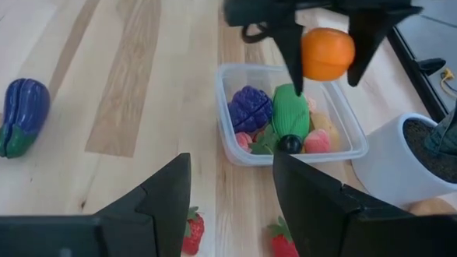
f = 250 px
In the image, should the eggplant move up or down to reach the pot at (406, 156)? Answer: Down.
In the picture, do the jaws of the gripper sit to the left or to the right of the eggplant? Answer: Right.
What's the sideways direction that gets the gripper in line with the pot at (406, 156)? Answer: Right.
